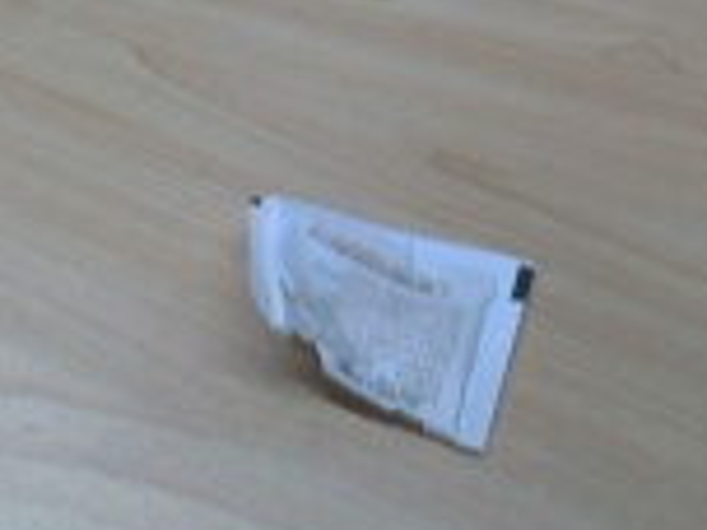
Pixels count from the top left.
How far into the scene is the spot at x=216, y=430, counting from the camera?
8.6 in
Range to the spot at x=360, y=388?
8.5 in
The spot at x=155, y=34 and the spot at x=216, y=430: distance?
5.0 in
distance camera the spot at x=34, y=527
8.1 in
